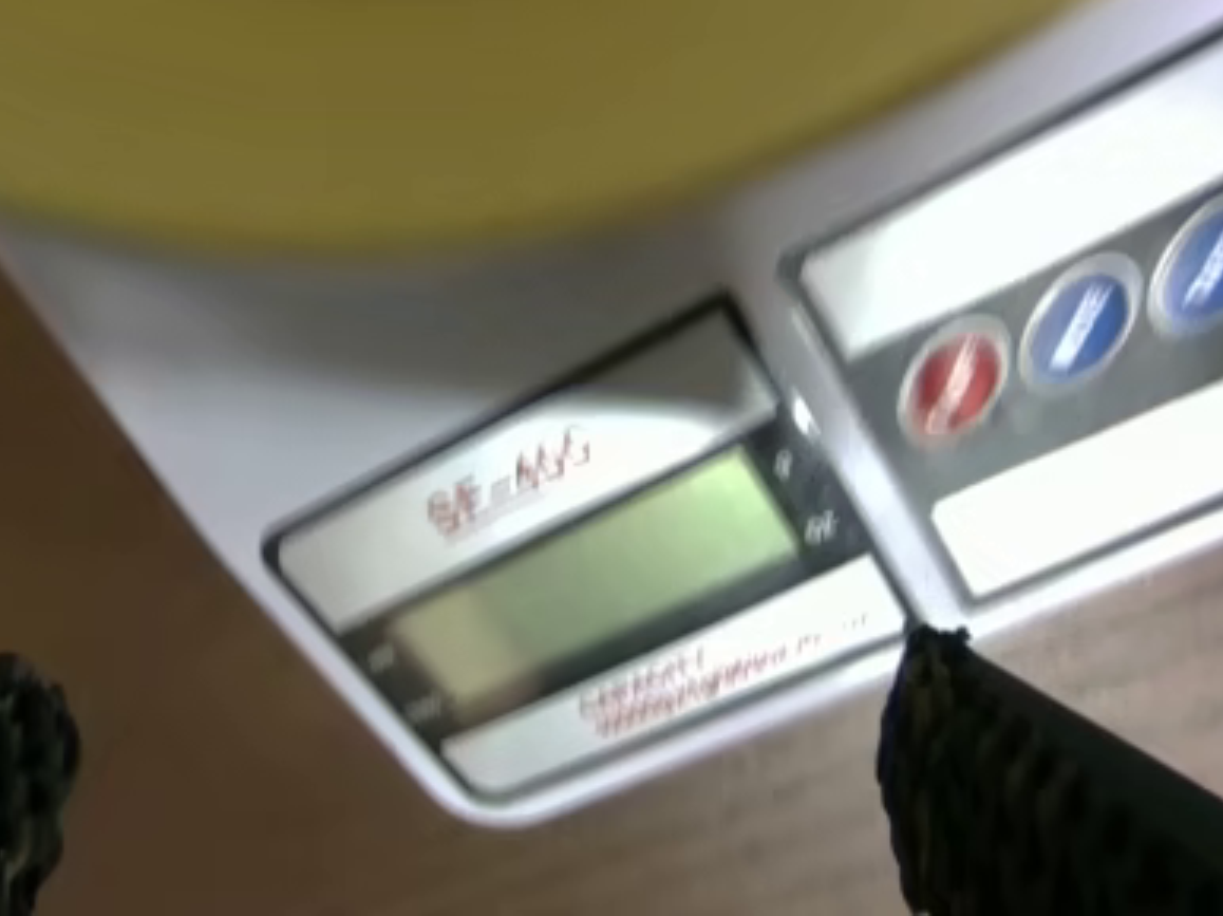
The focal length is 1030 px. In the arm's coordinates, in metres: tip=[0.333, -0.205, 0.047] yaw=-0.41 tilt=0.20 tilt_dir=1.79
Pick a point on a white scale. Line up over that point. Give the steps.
White scale: at (590, 477)
Going straight down, the gripper lands at: (506, 536)
Error right in the image ≈ 0.010 m
Error up in the image ≈ 0.009 m
Image right, in the arm's axes = (cos(yaw), sin(yaw)) = (cos(-0.41), sin(-0.41)) = (0.917, -0.399)
Image up, in the arm's axes = (-sin(yaw), cos(yaw)) = (0.399, 0.917)
Move = error right × image right + error up × image up = 0.010 × (0.917, -0.399) + 0.009 × (0.399, 0.917) = (0.013, 0.004) m
Goal = tip + move = (0.333, -0.205) + (0.013, 0.004) = (0.346, -0.201) m
Distance to move = √(0.013² + 0.004²) = 0.014 m
Already lined up (within 0.02 m)? 0.014 < 0.02, so yes
